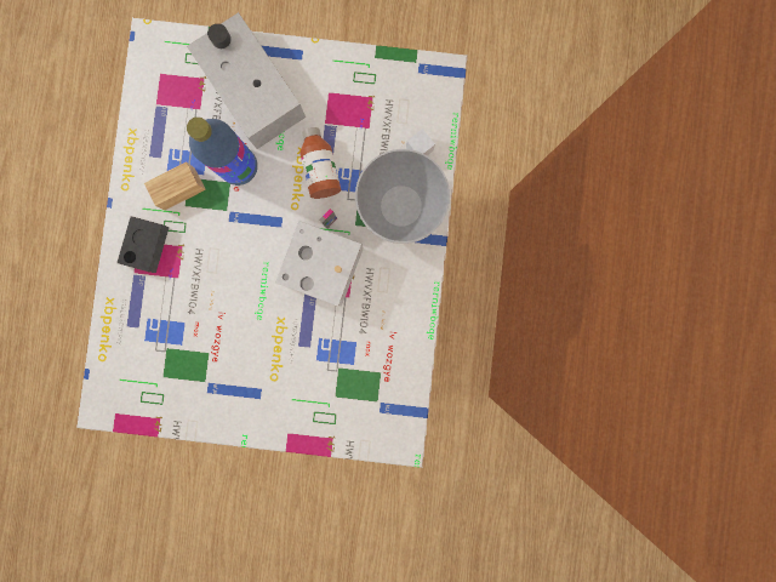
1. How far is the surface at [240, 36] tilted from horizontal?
0°.
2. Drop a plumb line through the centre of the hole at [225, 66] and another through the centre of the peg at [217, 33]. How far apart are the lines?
4.5 cm.
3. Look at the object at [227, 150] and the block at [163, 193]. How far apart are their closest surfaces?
3.4 cm.
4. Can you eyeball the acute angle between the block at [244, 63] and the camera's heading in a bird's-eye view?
34°.
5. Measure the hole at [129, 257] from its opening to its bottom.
2.2 cm.
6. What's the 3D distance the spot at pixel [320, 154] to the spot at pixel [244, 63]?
19.6 cm.
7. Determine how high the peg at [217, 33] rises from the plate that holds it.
1.7 cm.
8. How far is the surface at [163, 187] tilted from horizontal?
0°.
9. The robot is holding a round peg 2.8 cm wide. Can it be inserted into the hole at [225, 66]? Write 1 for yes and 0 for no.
0
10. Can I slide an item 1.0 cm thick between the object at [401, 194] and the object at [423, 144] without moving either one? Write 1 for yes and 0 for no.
1
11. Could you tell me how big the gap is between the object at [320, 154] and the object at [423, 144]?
12.6 cm.
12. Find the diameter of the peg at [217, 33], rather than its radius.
3.2 cm.
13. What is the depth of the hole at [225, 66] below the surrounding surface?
0.5 cm.
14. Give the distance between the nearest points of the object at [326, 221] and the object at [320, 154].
3.4 cm.
